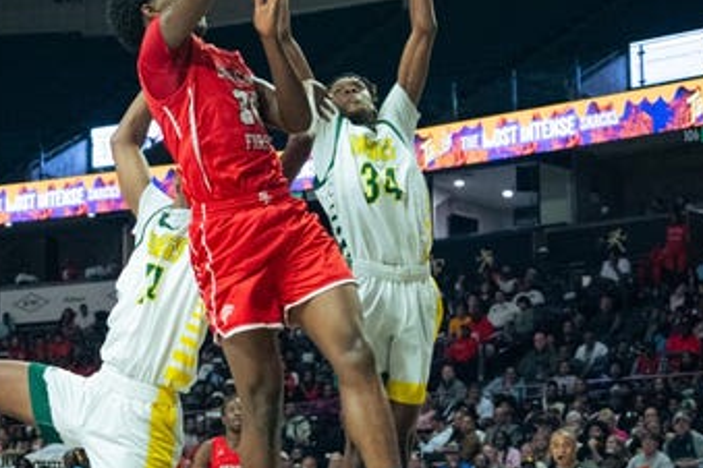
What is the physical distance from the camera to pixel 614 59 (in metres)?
28.5

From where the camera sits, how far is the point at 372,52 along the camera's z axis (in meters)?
35.0

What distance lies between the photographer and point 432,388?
25684 mm

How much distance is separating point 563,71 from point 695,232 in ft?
11.4

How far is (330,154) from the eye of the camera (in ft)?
27.5

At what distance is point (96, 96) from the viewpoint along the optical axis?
37.6 metres

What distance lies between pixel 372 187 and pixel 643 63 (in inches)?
825

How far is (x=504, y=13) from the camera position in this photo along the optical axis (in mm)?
34873

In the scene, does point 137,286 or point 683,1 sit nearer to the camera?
point 137,286

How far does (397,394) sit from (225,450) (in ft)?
19.1

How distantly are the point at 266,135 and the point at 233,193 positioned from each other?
0.36 meters

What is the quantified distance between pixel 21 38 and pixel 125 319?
1377 inches

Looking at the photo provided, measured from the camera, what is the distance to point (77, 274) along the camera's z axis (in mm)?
36557

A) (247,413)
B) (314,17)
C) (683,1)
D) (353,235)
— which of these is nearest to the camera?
(247,413)

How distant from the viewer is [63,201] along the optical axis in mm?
33439

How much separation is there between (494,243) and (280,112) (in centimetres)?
2393

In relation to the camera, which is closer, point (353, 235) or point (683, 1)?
point (353, 235)

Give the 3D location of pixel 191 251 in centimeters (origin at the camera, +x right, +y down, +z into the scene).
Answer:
(-67, 7, 713)

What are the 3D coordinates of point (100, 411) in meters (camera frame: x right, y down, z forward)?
(-1.09, 0.77, 7.32)

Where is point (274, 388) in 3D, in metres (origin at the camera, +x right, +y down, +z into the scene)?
(-0.32, 0.64, 7.02)

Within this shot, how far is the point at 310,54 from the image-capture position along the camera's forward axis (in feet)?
120

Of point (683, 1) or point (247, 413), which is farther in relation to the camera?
point (683, 1)

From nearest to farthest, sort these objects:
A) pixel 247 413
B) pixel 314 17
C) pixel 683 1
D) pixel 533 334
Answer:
1. pixel 247 413
2. pixel 533 334
3. pixel 683 1
4. pixel 314 17
